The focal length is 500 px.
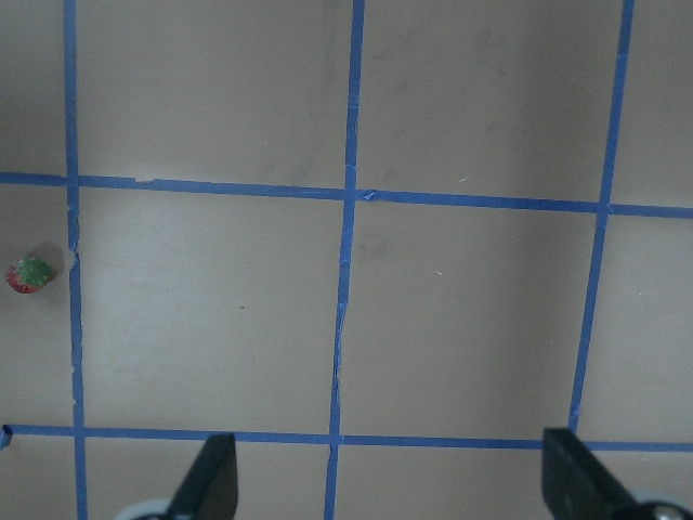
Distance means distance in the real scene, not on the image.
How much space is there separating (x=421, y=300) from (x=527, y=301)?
0.331 ft

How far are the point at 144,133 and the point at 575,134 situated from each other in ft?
1.244

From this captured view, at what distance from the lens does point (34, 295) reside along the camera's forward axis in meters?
0.452

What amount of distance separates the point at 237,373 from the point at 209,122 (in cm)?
22.9

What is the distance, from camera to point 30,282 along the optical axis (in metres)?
0.422

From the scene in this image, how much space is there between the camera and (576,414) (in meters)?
0.497

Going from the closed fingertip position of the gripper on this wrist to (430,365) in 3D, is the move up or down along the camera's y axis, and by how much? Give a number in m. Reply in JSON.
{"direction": "down", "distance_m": 0.042}

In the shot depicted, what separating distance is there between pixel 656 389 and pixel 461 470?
209 millimetres

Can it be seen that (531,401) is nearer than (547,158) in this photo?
No

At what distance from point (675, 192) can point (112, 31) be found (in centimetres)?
51.6

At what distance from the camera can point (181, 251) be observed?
45.2cm

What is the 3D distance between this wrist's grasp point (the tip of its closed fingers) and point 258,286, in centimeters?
31.6

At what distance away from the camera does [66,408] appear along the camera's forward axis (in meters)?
0.471

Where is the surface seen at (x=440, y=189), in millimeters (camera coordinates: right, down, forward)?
(83, -65, 452)

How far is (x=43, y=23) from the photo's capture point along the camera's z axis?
41.4 cm

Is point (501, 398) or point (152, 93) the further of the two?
point (501, 398)

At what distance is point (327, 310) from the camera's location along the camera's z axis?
1.532 feet

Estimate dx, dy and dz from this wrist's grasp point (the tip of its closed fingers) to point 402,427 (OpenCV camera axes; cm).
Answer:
(4.1, 10.4, 33.0)

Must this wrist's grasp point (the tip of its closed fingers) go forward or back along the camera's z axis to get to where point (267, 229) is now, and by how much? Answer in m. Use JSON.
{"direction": "forward", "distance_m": 0.291}

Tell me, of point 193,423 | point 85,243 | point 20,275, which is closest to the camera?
point 20,275

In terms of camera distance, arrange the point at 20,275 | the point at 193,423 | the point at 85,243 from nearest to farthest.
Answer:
1. the point at 20,275
2. the point at 85,243
3. the point at 193,423

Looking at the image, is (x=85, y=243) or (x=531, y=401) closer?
(x=85, y=243)

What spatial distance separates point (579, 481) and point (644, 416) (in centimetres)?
46.0

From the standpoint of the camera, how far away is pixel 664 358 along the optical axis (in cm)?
49.0

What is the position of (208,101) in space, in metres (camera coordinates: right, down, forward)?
(-0.120, -0.137, 0.431)

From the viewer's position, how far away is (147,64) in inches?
16.66

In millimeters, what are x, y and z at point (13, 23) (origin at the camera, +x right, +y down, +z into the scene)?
(-277, -197, 413)
